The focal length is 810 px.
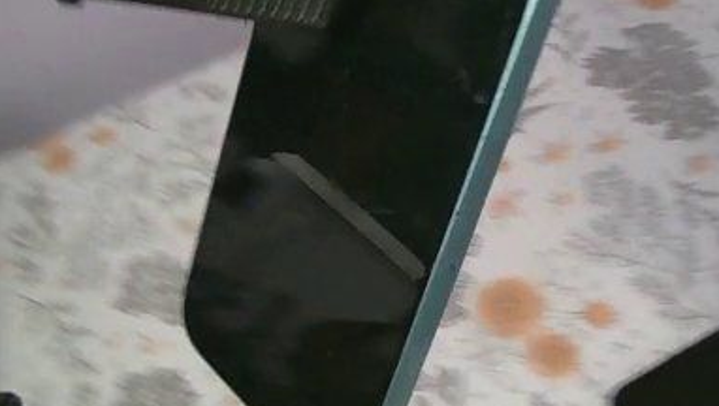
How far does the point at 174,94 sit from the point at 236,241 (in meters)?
0.532

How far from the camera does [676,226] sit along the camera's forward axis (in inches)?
19.55

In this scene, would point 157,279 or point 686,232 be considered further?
point 157,279

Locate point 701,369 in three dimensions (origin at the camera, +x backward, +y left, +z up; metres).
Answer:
(-0.429, -0.184, -0.090)

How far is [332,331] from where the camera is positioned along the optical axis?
17.0 cm

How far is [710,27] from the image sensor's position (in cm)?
60.2

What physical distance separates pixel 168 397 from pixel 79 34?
0.360 metres

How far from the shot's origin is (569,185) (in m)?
0.536

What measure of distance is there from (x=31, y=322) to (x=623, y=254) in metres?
0.397

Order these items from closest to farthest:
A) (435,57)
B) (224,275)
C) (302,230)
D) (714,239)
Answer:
(435,57) < (302,230) < (224,275) < (714,239)

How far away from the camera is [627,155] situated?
21.34 inches

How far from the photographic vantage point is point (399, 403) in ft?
0.530

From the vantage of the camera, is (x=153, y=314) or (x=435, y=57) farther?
(x=153, y=314)

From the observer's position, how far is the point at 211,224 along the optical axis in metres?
0.200

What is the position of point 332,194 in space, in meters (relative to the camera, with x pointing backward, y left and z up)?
(-0.168, 0.005, 0.002)

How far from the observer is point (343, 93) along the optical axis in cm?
16.3

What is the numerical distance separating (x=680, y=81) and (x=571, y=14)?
11.8 cm

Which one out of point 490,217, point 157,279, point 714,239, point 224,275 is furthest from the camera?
point 157,279

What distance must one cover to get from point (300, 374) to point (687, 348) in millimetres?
326

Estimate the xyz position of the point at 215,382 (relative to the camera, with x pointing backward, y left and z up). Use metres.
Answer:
(-0.504, 0.087, -0.109)

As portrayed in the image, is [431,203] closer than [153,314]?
Yes

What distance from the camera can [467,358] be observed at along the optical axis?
0.473 m

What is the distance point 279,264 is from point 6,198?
0.548 metres
